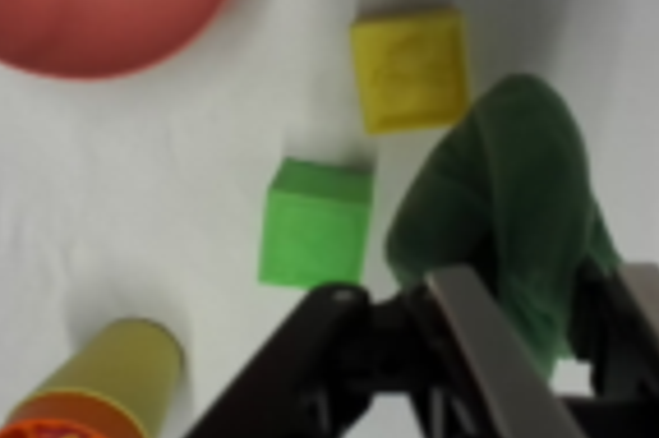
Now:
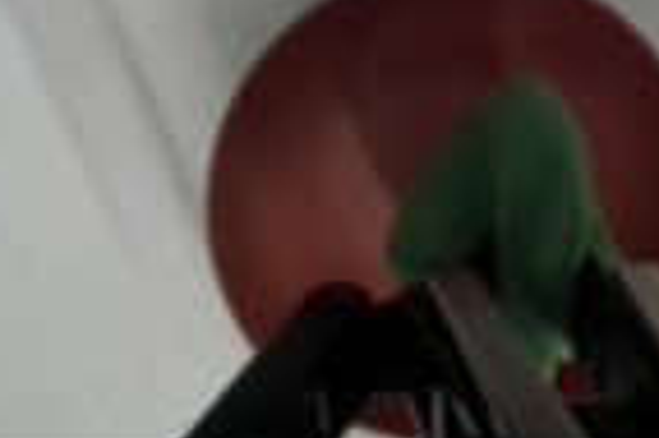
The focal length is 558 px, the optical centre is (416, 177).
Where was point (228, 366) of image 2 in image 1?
out of view
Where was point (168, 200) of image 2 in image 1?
out of view
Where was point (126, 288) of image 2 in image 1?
out of view
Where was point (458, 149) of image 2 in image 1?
moved
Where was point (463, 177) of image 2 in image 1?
moved
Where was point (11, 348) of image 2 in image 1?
out of view
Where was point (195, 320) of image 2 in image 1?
out of view
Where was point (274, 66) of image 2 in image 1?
out of view
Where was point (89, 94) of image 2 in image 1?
out of view
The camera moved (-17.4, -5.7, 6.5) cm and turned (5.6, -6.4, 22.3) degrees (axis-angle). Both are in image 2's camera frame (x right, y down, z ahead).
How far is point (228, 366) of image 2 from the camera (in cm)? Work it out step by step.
In image 1: out of view, so can't triangulate
Estimated depth ~ 27.0 cm
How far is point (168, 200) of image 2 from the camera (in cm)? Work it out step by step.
In image 1: out of view, so can't triangulate
Estimated depth ~ 25.2 cm
